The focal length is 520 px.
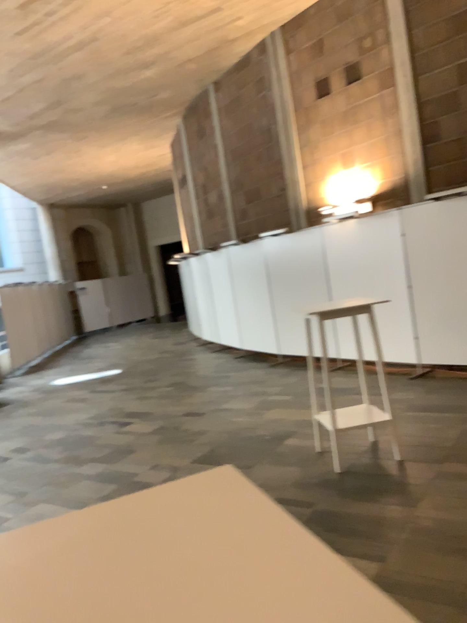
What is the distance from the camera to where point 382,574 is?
8.20 feet

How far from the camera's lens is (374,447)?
4062 millimetres

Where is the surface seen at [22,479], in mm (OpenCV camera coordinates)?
(-1838, 1525, 4566)

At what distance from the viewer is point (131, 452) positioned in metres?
4.78

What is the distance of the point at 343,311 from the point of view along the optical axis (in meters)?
3.85

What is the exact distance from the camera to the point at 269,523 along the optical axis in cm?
79

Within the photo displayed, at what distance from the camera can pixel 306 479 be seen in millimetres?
3672

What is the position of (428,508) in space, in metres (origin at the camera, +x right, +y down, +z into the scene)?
(1.15, 1.19, 3.06)

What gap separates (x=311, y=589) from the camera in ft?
2.07

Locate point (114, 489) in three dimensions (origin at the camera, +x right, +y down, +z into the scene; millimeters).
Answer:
(-921, 1438, 4078)

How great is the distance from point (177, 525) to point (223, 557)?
0.13 m

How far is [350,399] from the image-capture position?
4.91 meters

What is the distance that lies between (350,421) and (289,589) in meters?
3.94

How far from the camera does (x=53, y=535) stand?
0.87 meters
